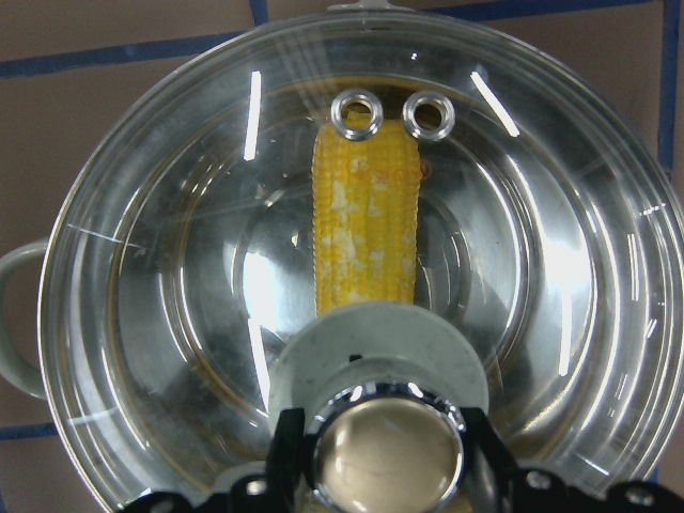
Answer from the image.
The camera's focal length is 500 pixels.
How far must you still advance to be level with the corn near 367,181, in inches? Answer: approx. 2.5 in
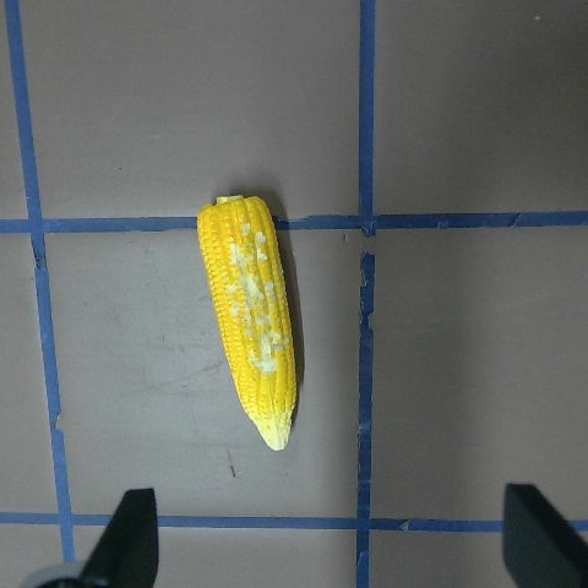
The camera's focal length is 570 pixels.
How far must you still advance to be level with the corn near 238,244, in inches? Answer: approx. 8.2 in
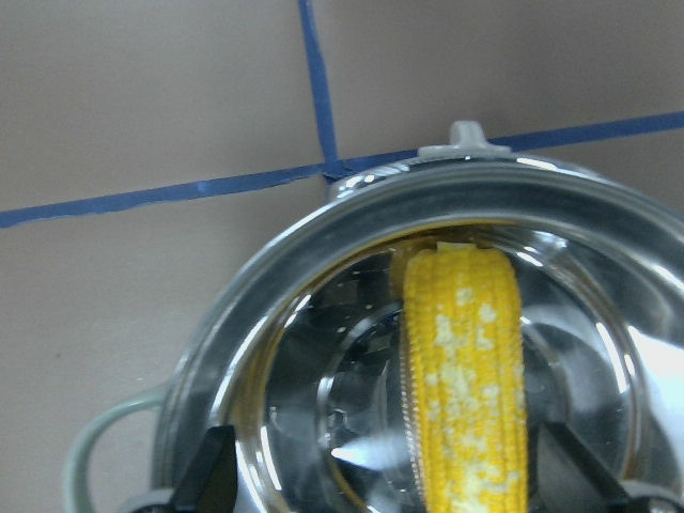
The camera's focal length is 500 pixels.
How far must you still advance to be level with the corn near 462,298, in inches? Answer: approx. 1.7 in
